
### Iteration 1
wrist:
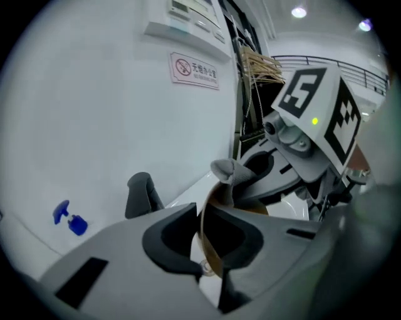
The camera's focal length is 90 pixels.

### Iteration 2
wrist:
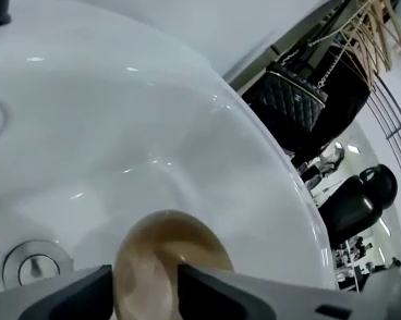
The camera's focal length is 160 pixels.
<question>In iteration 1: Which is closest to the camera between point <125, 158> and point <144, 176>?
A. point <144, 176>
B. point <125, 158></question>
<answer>A. point <144, 176></answer>
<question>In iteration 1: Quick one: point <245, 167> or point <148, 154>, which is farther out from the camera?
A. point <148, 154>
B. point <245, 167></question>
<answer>A. point <148, 154></answer>
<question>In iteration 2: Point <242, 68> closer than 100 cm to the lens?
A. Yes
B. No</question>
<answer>A. Yes</answer>
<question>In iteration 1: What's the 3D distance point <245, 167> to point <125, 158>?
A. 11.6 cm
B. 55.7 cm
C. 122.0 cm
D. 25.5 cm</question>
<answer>D. 25.5 cm</answer>
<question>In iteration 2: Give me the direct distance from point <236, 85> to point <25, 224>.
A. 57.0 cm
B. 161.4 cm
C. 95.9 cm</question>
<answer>A. 57.0 cm</answer>
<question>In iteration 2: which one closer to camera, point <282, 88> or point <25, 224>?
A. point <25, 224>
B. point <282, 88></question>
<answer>A. point <25, 224></answer>
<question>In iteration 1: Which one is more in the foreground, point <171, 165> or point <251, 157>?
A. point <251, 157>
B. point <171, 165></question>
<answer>A. point <251, 157></answer>
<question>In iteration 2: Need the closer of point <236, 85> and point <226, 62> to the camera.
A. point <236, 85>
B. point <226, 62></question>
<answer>B. point <226, 62></answer>
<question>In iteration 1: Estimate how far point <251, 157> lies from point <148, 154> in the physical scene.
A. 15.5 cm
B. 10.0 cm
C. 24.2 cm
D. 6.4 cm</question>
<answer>C. 24.2 cm</answer>
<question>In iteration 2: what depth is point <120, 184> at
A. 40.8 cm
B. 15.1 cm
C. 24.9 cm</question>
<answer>C. 24.9 cm</answer>
